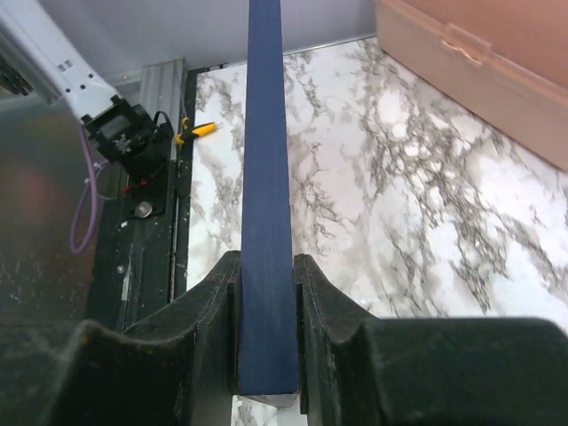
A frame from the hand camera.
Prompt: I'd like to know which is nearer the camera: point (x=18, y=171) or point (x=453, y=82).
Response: point (x=453, y=82)

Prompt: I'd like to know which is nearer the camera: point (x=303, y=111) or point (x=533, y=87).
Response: point (x=533, y=87)

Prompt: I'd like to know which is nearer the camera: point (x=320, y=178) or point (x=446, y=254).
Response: point (x=446, y=254)

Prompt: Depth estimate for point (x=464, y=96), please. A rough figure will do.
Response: Around 21 inches.

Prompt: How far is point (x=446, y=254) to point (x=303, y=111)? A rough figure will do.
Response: approx 13 inches

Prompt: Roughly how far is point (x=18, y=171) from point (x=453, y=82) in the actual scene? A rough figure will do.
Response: I'd say 31 inches.

